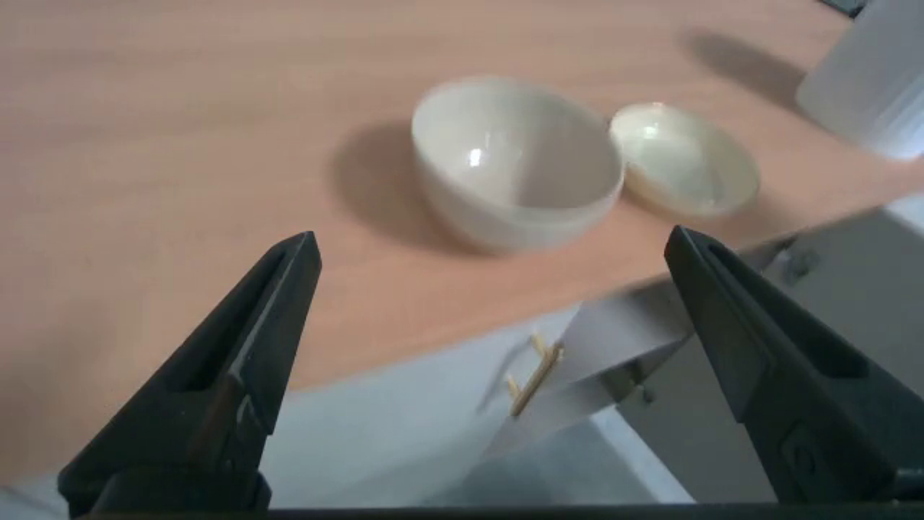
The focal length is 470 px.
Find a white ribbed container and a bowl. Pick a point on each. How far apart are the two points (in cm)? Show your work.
White ribbed container: pixel (861, 93), depth ≈ 51.0 cm
Bowl: pixel (517, 156), depth ≈ 35.7 cm
Offset across the image ≈ 40.8 cm
Depth offset = 51.0 - 35.7 = 15.3 cm
Distance = √(offset across the image² + depth offset²) = √(40.8² + 15.3²) = 43.6 cm
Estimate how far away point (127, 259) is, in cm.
25.0
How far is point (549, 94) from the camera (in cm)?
33.3
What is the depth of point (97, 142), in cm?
30.5
